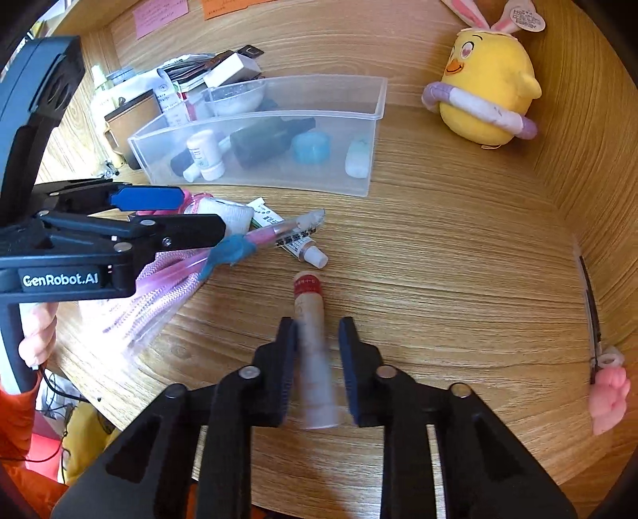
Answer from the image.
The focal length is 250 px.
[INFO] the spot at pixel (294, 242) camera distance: 152 mm
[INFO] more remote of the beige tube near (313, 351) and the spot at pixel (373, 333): the spot at pixel (373, 333)
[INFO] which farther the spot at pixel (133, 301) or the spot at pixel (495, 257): the spot at pixel (495, 257)
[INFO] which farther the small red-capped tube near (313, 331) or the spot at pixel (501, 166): the spot at pixel (501, 166)
